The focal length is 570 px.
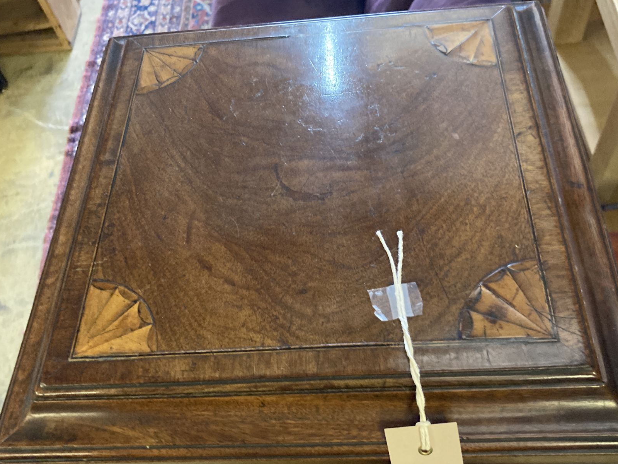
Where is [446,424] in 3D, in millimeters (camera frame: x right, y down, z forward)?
(123, 172, 509)

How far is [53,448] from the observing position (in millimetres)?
562

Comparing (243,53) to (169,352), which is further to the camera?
(243,53)

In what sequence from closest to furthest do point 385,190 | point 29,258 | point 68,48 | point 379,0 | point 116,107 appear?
point 385,190 < point 116,107 < point 379,0 < point 29,258 < point 68,48

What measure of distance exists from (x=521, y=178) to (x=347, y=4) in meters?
0.94

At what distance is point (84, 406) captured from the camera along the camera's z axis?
1.89ft

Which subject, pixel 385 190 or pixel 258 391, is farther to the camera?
pixel 385 190

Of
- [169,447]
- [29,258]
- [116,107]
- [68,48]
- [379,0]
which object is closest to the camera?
[169,447]

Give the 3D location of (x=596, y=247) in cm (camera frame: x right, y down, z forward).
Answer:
(30, 2, 60)

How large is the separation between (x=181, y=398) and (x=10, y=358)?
1.12 m

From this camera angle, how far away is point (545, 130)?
0.68 meters

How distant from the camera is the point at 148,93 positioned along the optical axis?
0.80 metres

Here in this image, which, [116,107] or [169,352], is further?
[116,107]

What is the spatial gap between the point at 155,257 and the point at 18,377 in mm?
185

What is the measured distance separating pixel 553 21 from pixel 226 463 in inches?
44.2

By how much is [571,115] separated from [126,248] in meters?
0.56

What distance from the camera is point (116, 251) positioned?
0.66 metres

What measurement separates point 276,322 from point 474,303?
0.66 feet

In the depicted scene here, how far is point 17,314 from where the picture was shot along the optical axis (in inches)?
60.9

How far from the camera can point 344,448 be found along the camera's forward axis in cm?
53

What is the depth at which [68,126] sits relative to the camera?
1876 mm

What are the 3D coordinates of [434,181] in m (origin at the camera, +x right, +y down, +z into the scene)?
(0.15, -0.06, 0.66)

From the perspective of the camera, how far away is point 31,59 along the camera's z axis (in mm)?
2059
